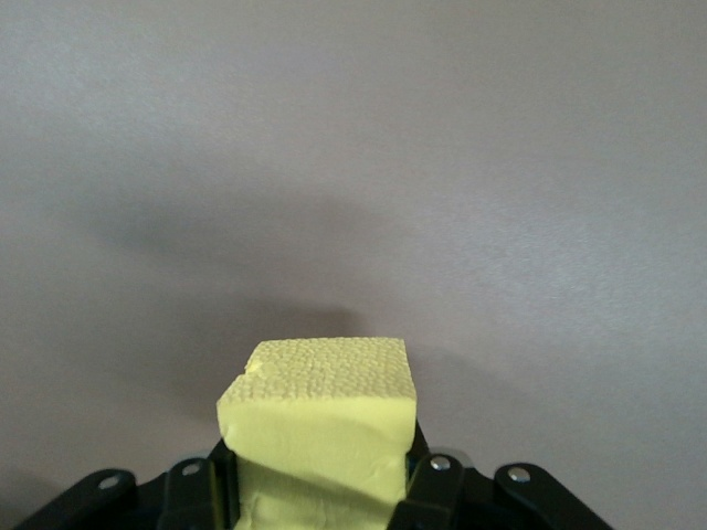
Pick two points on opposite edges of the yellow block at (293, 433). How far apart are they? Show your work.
Actual size ≈ 5.3 cm
Opposite edges: (221, 433), (413, 433)
Size in the image = 413 - 221 = 192 px
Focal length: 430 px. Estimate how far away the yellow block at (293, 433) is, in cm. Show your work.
Depth = focal length · actual size / size in the image = 430 · 5.3 / 192 = 11.9 cm
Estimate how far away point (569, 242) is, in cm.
20.8
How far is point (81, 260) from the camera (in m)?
0.221
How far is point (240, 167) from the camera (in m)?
0.214
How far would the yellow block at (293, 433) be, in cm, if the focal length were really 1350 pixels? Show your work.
Depth = focal length · actual size / size in the image = 1350 · 5.3 / 192 = 37.3 cm
